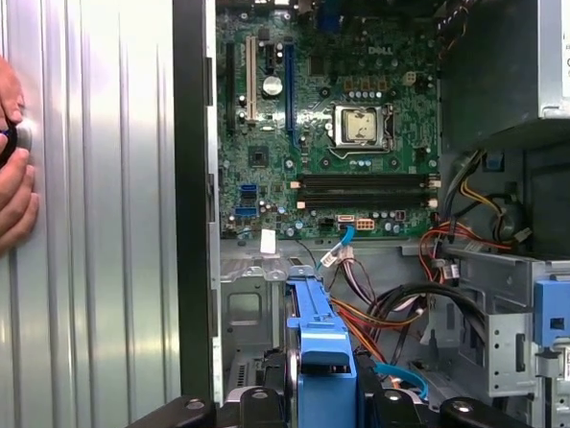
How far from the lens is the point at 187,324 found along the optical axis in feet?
0.799

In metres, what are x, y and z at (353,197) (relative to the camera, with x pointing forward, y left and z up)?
(0.405, -0.073, 0.018)

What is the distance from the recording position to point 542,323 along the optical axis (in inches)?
10.33

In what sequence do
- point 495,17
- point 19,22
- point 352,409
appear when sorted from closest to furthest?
point 352,409 < point 495,17 < point 19,22

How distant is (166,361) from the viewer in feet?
1.353

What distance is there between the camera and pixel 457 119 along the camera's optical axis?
0.393 metres

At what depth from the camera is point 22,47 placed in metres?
0.404

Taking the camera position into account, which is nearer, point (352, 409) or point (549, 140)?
point (352, 409)

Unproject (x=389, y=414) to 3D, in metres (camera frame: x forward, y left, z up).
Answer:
(0.097, -0.027, -0.052)

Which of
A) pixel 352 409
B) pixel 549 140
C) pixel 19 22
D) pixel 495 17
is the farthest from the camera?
pixel 19 22

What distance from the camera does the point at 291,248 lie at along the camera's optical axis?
411mm

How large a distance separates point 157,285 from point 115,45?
0.860 ft

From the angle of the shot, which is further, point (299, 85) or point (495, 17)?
point (299, 85)

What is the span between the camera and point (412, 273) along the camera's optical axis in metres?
0.425

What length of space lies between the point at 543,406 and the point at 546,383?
1.8cm

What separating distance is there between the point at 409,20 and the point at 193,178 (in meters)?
0.320

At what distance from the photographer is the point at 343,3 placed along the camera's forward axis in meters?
0.344

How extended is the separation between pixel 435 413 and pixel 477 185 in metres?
0.379

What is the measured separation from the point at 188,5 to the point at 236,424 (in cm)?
24.4

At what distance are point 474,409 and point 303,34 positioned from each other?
394 millimetres

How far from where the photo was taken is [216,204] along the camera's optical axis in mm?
251

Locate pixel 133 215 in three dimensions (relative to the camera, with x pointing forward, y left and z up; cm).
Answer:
(41.1, 16.3, -0.2)
